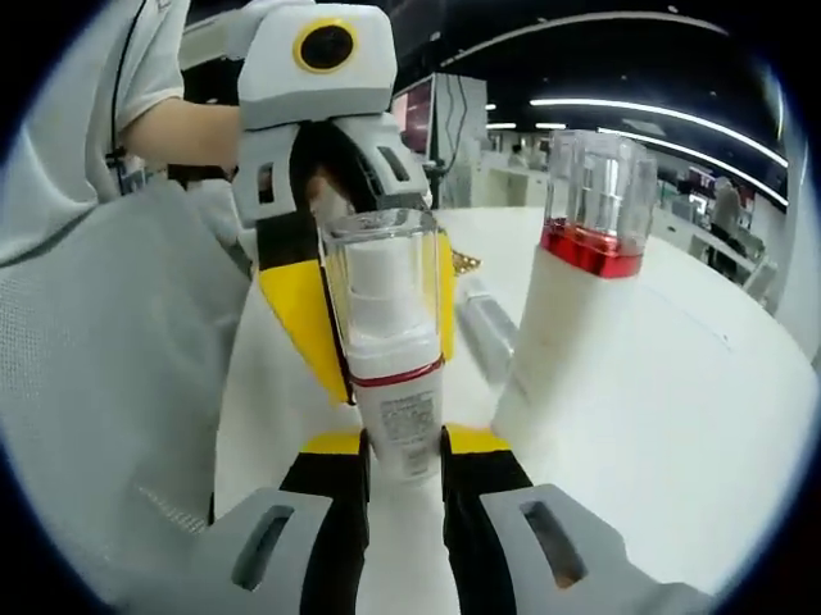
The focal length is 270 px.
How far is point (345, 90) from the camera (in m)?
0.093
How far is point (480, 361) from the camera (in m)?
0.215
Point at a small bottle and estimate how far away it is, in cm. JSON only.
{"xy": [380, 253], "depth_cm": 6.4}
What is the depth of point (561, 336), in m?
0.092
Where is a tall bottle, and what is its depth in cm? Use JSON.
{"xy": [588, 253], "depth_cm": 7.5}
